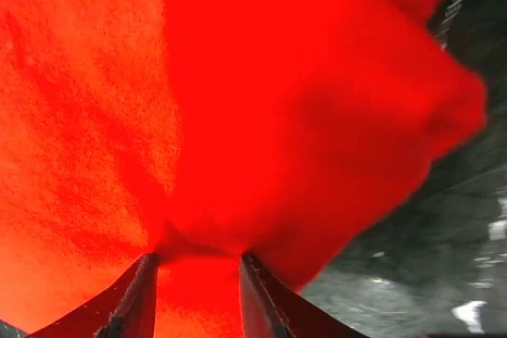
distance from fingertips to the red cloth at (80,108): 6.6 centimetres.
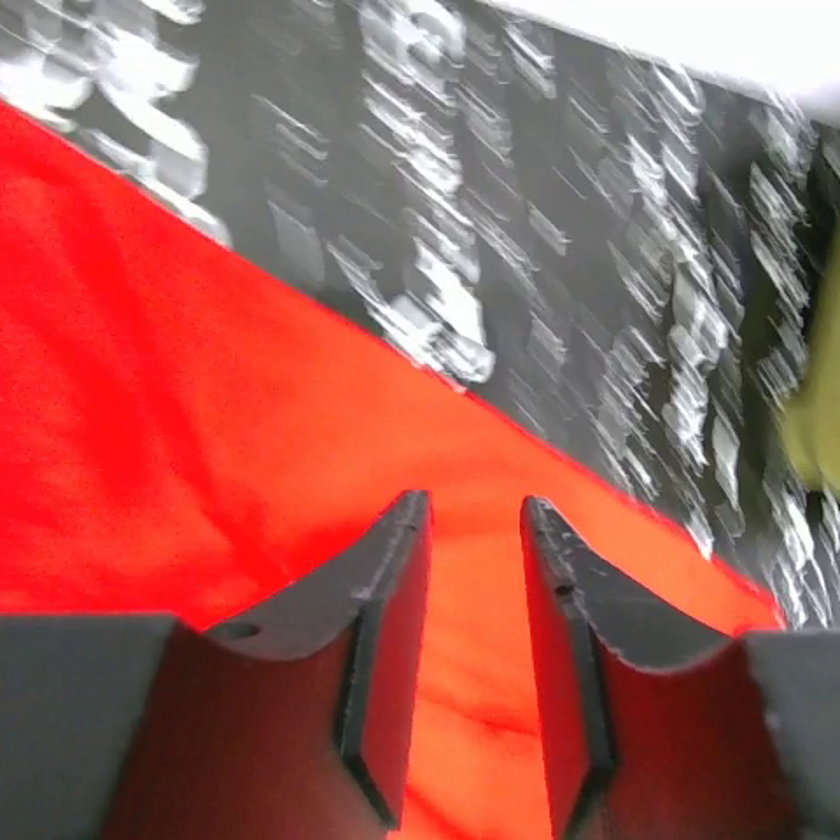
distance from fingertips to the red cloth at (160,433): 18.1 centimetres.
